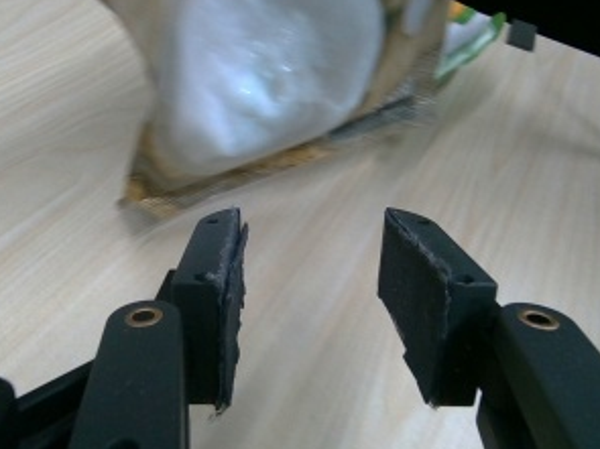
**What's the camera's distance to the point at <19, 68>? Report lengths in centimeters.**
The depth is 23 centimeters.

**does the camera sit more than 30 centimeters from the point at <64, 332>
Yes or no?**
no

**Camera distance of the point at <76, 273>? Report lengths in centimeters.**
16 centimeters, roughly.

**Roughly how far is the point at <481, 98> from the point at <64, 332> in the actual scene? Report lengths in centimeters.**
Straight line: 27 centimeters.

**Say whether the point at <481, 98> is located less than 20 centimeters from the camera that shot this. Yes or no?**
no

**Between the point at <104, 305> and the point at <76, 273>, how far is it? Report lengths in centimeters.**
Best guess: 2 centimeters.

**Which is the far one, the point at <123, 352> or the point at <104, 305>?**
The point at <104, 305> is more distant.

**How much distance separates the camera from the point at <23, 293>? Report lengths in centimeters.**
The depth is 16 centimeters.

